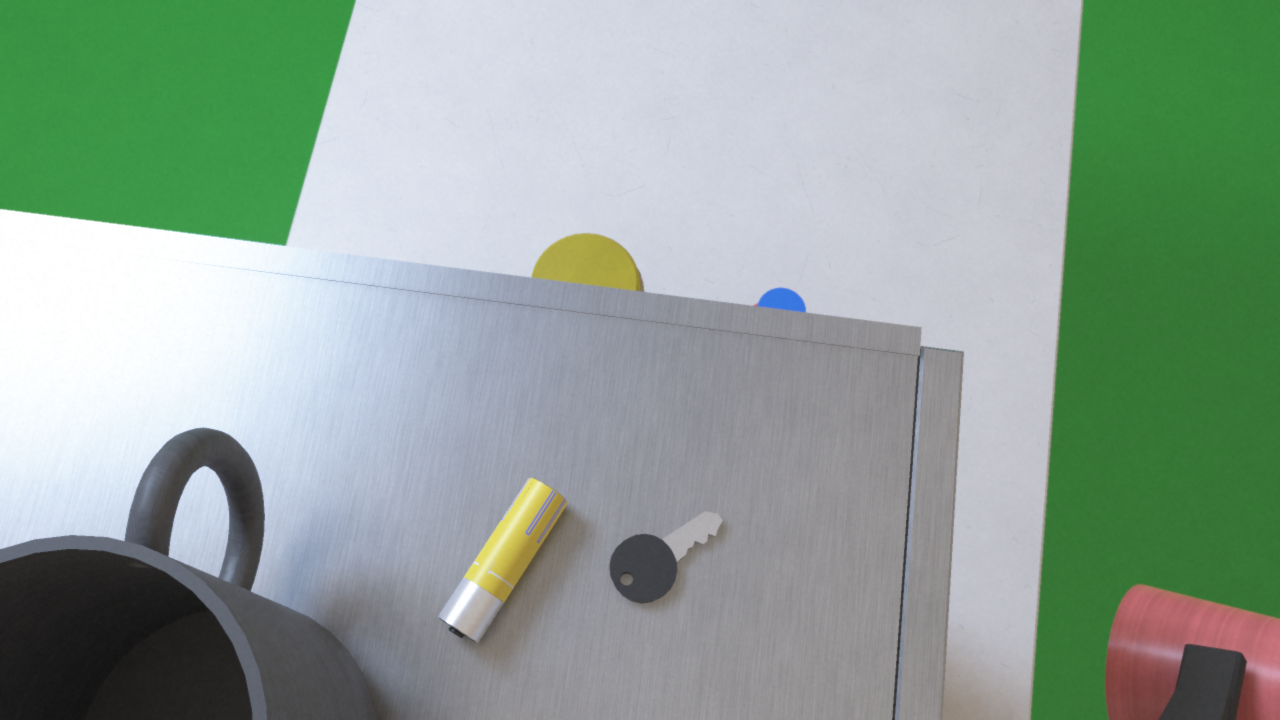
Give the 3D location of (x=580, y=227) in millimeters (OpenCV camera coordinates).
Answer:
(-44, -97, 900)

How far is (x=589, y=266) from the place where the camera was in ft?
2.558

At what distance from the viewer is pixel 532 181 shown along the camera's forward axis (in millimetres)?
912

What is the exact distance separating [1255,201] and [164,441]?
1.866m

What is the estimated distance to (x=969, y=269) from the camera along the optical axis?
0.889 metres

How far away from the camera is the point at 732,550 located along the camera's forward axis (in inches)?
14.91

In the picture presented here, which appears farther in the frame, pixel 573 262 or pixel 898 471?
pixel 573 262

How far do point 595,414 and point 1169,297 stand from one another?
5.416 feet

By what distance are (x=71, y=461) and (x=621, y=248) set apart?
442 mm

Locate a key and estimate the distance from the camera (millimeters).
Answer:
(657, 558), 375 millimeters

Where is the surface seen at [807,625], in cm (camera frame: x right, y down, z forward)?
(5.1, 8.1, 37.2)

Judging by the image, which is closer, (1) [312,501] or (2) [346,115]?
(1) [312,501]

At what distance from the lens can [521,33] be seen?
0.951m

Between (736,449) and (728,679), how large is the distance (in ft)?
0.232

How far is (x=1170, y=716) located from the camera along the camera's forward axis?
46.4 cm

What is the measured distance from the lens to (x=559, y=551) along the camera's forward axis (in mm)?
379

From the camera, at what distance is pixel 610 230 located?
2.950 ft
